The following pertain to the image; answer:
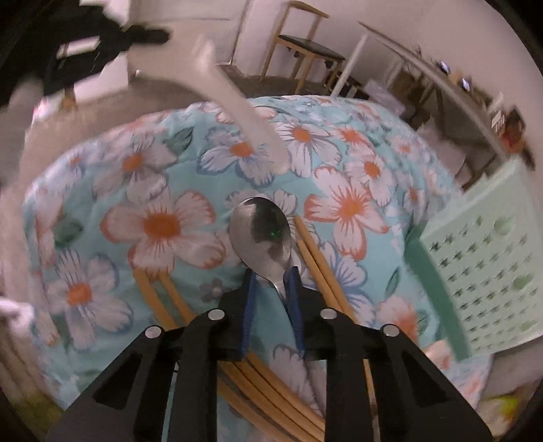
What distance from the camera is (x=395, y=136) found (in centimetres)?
28.0

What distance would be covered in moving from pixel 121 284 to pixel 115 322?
24 millimetres

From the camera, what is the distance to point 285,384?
97 millimetres

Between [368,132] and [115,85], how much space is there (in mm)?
1564

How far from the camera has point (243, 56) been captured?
122.5 centimetres

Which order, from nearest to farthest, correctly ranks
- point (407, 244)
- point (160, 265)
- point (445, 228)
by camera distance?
point (160, 265) < point (445, 228) < point (407, 244)

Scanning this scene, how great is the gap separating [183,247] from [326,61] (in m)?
1.633

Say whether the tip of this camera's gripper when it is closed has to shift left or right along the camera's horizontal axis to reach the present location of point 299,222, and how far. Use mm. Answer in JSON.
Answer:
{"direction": "right", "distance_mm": 21}

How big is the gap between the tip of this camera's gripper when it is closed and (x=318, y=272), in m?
0.033

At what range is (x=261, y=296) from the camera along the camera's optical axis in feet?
0.400

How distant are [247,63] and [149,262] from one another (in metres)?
1.682

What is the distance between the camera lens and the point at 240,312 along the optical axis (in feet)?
0.270

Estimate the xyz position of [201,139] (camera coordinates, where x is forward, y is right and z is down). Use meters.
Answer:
(0.164, -0.058, -0.074)

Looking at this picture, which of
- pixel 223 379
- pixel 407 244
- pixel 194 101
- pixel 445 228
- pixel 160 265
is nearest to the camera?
pixel 223 379

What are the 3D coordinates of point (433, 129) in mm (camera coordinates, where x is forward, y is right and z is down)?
(968, 1105, -638)

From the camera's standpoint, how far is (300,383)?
3.92 inches

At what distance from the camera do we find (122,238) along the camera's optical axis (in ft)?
0.369

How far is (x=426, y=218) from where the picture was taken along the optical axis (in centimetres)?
21.0

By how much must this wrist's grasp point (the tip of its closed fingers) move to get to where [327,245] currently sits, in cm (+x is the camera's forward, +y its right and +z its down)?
(2.0, 4.2, -2.1)

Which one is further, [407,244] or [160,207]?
[407,244]

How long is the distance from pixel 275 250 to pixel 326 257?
0.129 feet

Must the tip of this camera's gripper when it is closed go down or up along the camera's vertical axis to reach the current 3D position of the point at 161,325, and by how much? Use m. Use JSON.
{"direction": "down", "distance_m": 0.020}

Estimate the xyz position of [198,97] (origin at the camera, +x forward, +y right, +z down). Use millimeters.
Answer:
(1017, -414, -752)

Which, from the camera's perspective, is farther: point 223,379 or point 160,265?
point 160,265

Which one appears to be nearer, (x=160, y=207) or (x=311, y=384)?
(x=311, y=384)

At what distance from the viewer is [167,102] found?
36.92 inches

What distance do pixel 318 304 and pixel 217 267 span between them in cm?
6.5
